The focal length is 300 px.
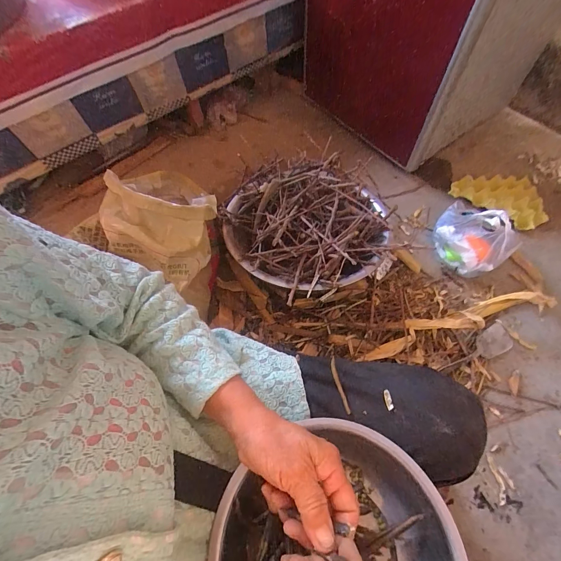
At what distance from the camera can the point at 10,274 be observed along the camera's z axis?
0.581ft

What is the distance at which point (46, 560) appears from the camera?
145mm

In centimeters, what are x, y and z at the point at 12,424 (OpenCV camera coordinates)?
(-14.6, 7.8, 16.5)

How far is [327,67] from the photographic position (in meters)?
0.868

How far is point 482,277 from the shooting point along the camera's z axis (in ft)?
2.613

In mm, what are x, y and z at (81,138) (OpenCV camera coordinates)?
(-546, -389, 835)

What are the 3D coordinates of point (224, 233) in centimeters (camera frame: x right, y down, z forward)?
(-13.1, -11.0, 71.6)

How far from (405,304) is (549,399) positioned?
14.13 inches

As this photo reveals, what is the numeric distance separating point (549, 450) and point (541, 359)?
0.629 feet

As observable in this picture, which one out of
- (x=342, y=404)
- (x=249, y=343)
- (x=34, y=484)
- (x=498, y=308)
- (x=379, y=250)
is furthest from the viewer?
(x=498, y=308)

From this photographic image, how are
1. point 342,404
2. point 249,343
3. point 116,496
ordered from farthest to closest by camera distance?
point 249,343 → point 342,404 → point 116,496

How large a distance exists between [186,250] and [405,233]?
599 millimetres

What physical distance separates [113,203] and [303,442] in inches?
22.98

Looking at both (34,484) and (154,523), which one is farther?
(154,523)

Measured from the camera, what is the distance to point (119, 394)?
223 mm

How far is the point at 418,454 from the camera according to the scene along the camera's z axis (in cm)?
28.5

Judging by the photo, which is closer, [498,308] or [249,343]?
[249,343]

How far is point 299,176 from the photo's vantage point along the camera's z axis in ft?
2.364

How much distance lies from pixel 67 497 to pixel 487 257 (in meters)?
0.864

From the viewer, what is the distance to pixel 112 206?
24.05 inches

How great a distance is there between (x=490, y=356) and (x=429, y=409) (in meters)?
0.545

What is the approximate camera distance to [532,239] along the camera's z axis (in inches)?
32.17

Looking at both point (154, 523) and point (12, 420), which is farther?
point (154, 523)
